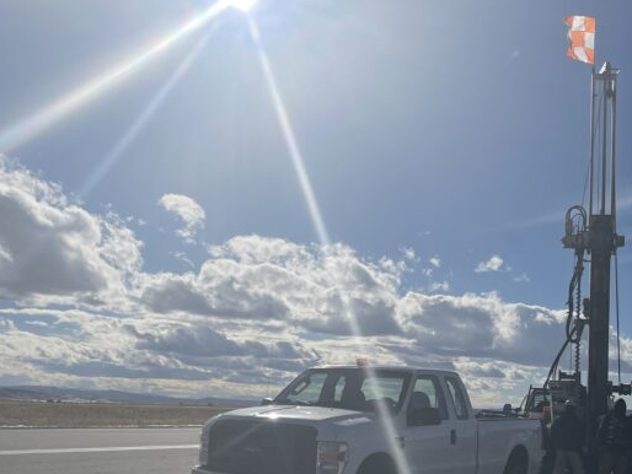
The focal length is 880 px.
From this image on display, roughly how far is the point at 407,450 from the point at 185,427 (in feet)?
96.6

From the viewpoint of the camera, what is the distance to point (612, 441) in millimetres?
14980

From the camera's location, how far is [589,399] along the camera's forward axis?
17142 mm

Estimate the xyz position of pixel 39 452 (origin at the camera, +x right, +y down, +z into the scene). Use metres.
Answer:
(-6.18, 4.85, 19.30)

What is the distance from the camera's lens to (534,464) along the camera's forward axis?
41.3 feet

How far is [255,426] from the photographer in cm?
915

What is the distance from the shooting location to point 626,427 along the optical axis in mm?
15056

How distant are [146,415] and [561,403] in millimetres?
54007

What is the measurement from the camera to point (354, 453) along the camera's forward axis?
8.80 m

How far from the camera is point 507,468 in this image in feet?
39.3

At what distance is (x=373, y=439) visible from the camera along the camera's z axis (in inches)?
361

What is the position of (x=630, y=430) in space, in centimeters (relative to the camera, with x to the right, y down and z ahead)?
(550, 340, 1501)

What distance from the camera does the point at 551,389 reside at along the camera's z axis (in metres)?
18.5

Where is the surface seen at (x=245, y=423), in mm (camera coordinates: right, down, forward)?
(-753, 1995, 9192)

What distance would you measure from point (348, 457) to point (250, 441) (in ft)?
3.68

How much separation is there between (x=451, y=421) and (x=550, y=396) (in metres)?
9.33

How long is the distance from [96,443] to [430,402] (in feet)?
49.7
